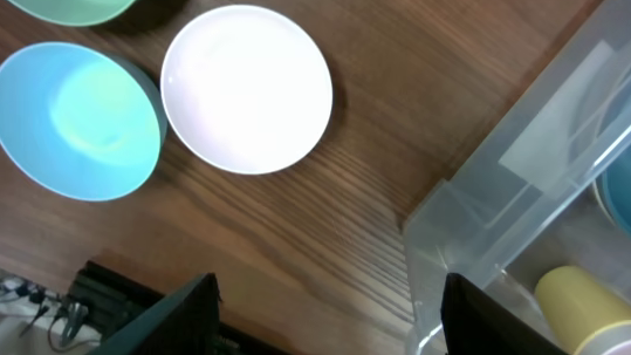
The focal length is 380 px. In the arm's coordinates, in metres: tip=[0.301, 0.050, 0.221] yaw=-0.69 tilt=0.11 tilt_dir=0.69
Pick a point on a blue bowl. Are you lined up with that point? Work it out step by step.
Blue bowl: pixel (76, 109)
Where the gripper would land: (327, 114)
Offset right in the picture: about -0.205 m
Offset up in the picture: about -0.007 m
Picture right, in the arm's axes = (cos(yaw), sin(yaw)) = (cos(-0.69), sin(-0.69)) = (0.771, -0.637)
Picture up, in the arm's axes = (-sin(yaw), cos(yaw)) = (0.637, 0.771)
Move = offset right * picture right + offset up * picture up = -0.205 * (0.771, -0.637) + (-0.007) * (0.637, 0.771) = (-0.163, 0.125) m
Goal = tip + move = (0.301, 0.050) + (-0.163, 0.125) = (0.138, 0.175) m
Length of the move = sqrt((-0.163)^2 + 0.125^2) = 0.205 m
Lined up (within 0.02 m)? 0.205 >= 0.02, so no
